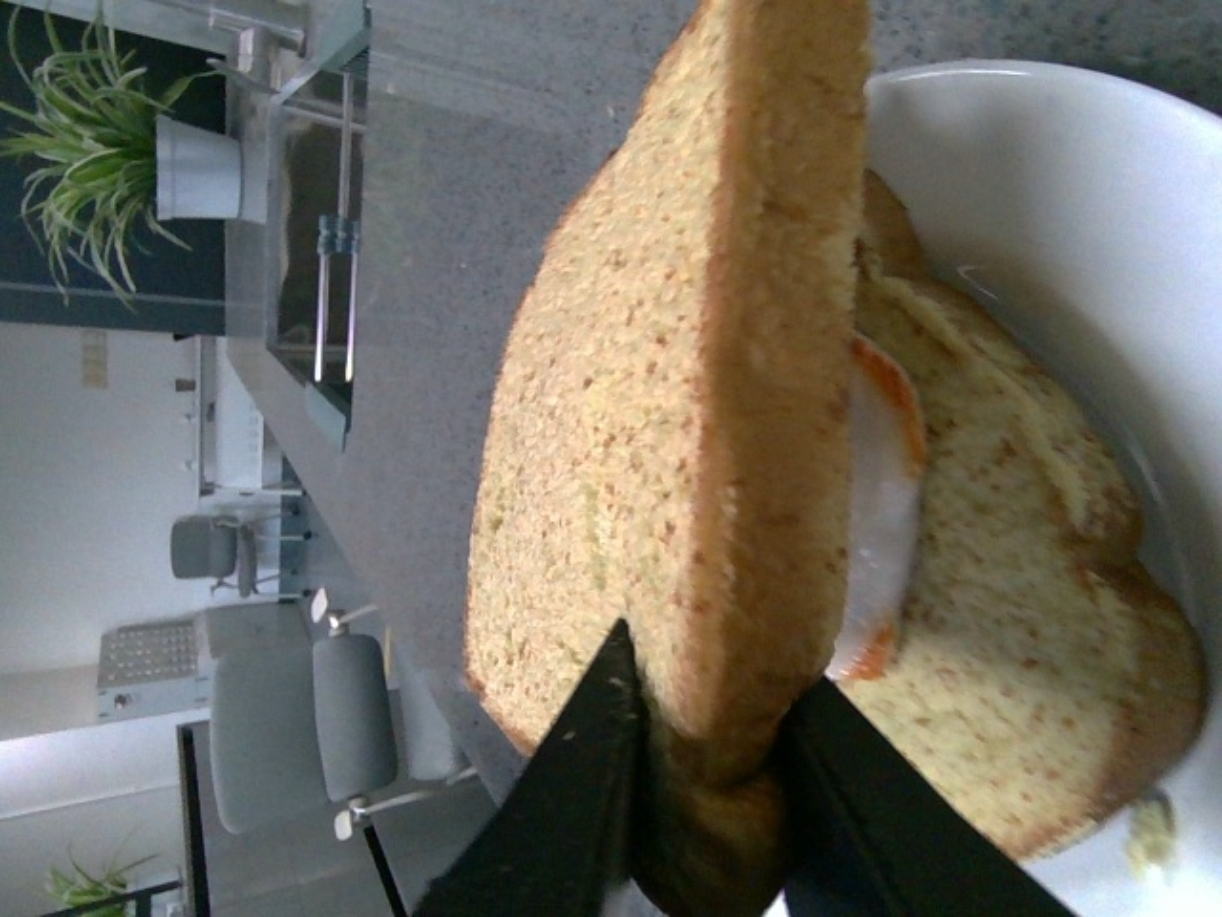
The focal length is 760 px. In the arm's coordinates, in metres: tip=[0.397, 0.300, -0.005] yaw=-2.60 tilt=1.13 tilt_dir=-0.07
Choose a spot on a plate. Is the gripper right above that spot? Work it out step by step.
Plate: pixel (1114, 224)
Going straight down, the gripper lands at: (957, 608)
Error right in the image ≈ 0.021 m
Error up in the image ≈ 0.062 m
Image right, in the arm's axes = (cos(yaw), sin(yaw)) = (cos(-2.60), sin(-2.60)) = (-0.857, -0.516)
Image up, in the arm's axes = (-sin(yaw), cos(yaw)) = (0.516, -0.857)
Move = error right * image right + error up * image up = 0.021 * (-0.857, -0.516) + 0.062 * (0.516, -0.857) = (0.014, -0.064) m
Target = tip + move = (0.397, 0.300) + (0.014, -0.064) = (0.411, 0.236) m
Distance to move = sqrt(0.014^2 + (-0.064)^2) = 0.066 m
Lined up (within 0.02 m)? 0.066 >= 0.02, so no
